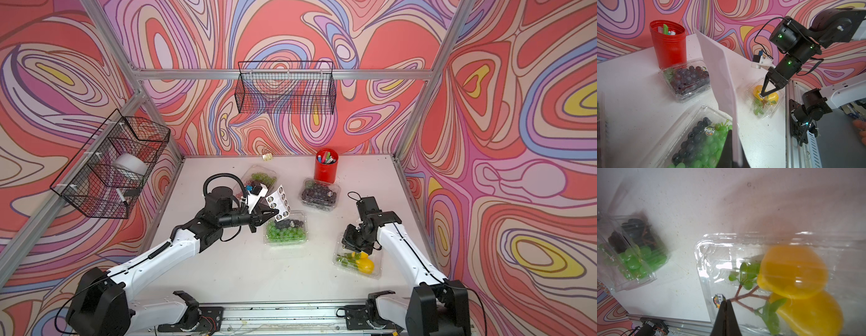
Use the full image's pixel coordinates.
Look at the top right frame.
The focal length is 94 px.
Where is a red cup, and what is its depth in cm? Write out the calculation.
Position in the image: (669, 46)
Endpoints: (653, 46), (685, 38)
Size in the image = √((685 − 653)² + (46 − 38)²) = 33 px
Real size ≈ 10.9 cm
Depth = focal length × real size / size in the image = 94 × 10.9 / 33 = 31.0 cm
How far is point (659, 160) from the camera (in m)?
0.220
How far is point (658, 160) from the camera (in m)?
0.220
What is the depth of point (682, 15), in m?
0.559
